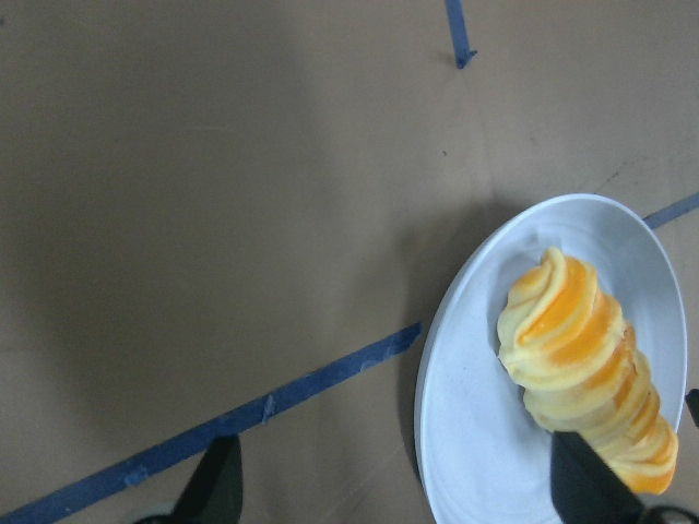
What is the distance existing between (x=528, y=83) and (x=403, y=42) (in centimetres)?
8.0

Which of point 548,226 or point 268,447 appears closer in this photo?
point 268,447

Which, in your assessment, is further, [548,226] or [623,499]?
[548,226]

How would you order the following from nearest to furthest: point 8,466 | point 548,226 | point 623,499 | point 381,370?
point 623,499, point 8,466, point 381,370, point 548,226

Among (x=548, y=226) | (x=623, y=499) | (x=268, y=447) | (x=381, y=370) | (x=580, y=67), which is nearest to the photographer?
(x=623, y=499)

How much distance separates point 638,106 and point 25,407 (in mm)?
351

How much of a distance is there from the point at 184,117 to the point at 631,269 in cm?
25.8

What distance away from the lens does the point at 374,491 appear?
22.9 cm

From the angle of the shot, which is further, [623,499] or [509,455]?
[509,455]

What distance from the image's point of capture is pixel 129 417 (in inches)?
6.96

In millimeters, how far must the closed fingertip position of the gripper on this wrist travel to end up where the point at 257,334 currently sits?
69

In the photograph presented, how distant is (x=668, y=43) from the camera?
32.6 cm

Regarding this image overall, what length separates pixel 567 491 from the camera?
134mm

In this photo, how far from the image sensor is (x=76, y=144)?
165 mm

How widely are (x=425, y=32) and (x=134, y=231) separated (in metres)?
0.15

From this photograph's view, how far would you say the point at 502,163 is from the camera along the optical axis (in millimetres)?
258

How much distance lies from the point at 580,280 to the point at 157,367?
18.4 centimetres

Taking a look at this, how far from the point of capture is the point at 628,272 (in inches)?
11.77

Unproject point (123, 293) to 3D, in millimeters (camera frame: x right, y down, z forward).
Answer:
(-78, 10, 174)

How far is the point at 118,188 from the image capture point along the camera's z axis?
0.17 metres

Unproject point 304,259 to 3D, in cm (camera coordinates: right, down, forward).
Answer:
(-2.0, -0.2, 20.6)

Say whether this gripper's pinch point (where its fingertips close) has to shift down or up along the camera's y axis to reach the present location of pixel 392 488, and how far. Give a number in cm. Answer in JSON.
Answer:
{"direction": "down", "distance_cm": 4.6}

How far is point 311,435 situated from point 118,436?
75mm

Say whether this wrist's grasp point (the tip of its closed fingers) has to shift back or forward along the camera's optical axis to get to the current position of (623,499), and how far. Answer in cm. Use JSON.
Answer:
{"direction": "back", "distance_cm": 5.1}

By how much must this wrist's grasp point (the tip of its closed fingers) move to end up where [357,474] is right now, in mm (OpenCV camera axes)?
(-10, 36, 64)

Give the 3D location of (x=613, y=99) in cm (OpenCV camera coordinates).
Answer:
(15.5, -9.8, 30.0)

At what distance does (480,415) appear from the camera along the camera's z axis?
255 millimetres
